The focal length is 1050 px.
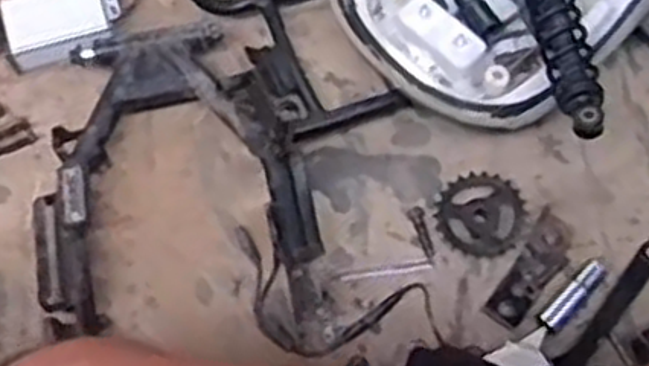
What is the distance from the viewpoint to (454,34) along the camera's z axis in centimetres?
99.6

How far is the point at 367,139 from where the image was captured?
40.45 inches

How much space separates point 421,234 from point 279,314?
0.15 meters

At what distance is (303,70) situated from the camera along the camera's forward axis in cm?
104.9

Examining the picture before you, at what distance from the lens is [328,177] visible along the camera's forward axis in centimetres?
101.0

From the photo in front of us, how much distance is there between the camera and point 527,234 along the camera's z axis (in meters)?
0.95

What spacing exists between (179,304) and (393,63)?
0.30 metres

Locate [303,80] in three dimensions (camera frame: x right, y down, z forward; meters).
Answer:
(-0.019, -0.100, 1.020)

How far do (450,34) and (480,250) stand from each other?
21.0cm

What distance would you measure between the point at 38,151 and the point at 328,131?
10.83 inches

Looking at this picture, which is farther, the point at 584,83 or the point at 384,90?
the point at 384,90

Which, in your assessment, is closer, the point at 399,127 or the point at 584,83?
the point at 584,83

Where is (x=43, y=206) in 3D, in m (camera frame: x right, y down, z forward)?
(-0.251, 0.021, 0.959)

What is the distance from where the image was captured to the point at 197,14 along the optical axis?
3.508ft

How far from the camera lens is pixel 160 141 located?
3.386 ft

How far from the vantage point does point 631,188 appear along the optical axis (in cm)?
98.1

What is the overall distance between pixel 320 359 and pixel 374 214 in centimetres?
14.7

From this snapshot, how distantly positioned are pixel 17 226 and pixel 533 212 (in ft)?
1.58

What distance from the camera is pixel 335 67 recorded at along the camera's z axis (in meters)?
1.05

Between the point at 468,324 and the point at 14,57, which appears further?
the point at 14,57

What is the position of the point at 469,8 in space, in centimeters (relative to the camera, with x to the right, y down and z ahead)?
(14.3, -17.1, 102.0)
